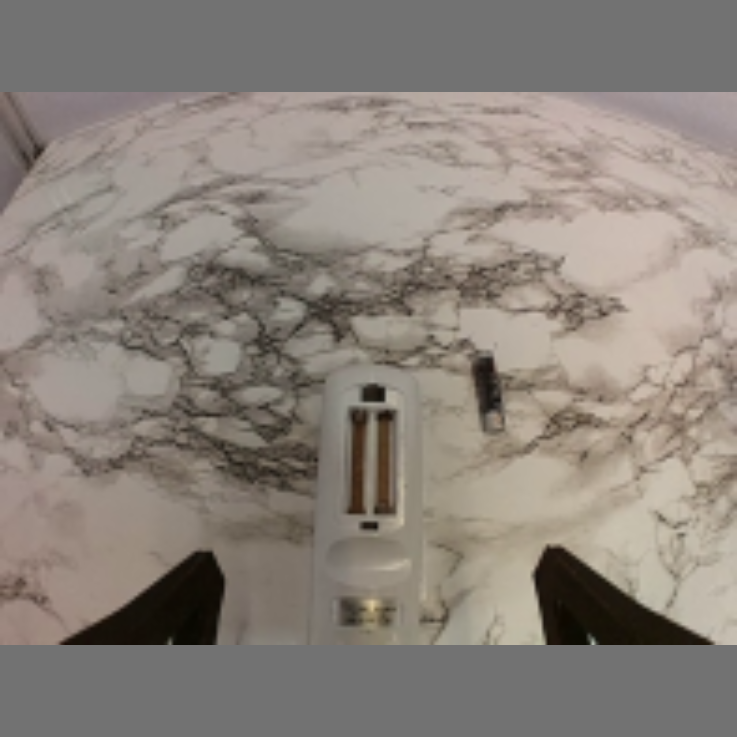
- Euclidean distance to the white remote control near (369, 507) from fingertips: 6 cm
